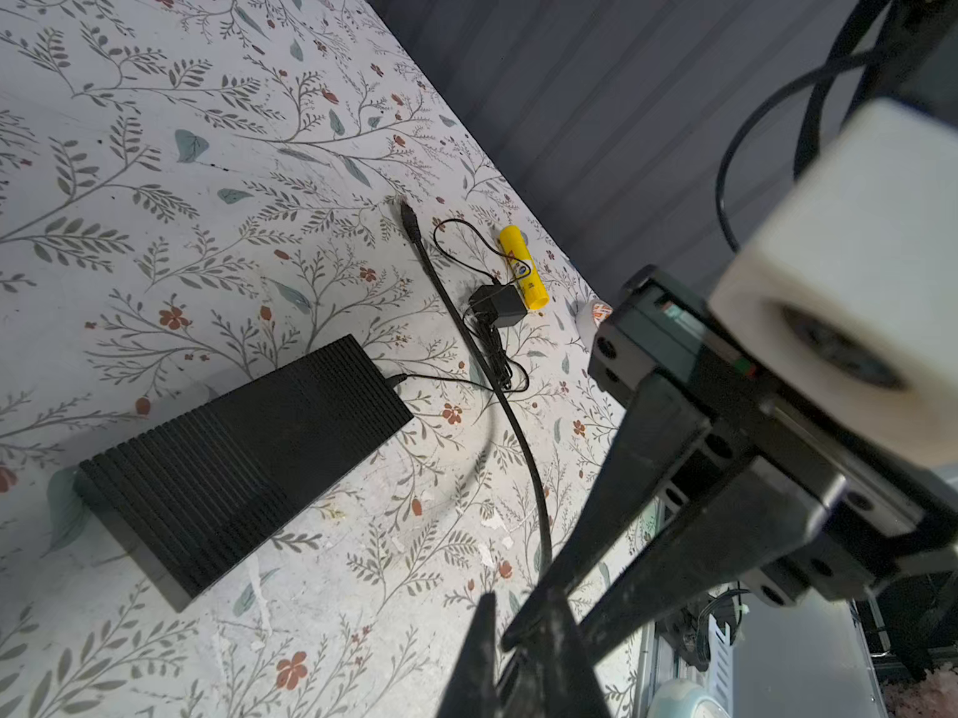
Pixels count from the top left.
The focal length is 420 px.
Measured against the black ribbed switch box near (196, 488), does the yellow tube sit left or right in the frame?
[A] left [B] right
B
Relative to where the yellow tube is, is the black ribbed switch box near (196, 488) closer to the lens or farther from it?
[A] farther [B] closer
B
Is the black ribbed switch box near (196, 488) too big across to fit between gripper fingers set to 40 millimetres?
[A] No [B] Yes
B
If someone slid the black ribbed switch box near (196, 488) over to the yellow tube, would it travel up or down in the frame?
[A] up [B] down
A
